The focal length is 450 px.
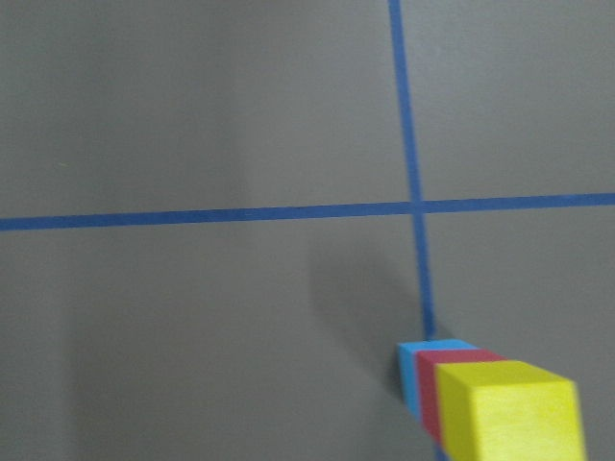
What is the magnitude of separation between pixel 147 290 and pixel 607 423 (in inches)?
15.35

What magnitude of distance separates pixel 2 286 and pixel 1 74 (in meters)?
0.18

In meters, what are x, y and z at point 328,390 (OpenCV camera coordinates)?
(0.017, 0.128, 0.361)

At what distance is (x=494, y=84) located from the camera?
1.240ft

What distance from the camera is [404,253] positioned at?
0.37m

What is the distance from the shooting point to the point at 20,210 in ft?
1.21

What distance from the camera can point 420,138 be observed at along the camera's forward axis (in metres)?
0.38

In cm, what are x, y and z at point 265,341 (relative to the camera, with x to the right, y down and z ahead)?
(-3.4, 8.9, 36.3)

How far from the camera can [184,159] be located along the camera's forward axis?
0.37 metres

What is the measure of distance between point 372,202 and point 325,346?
125 millimetres

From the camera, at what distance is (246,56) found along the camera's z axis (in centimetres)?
37.9

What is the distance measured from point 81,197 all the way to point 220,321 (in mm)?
155

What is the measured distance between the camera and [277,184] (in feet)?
1.22

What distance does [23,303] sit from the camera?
0.36 meters

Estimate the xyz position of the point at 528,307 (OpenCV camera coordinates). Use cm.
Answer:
(18.2, 6.2, 36.6)

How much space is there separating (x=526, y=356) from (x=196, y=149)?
12.62 inches

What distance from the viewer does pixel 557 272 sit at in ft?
1.21

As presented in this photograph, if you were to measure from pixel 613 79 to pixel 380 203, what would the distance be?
0.748 ft
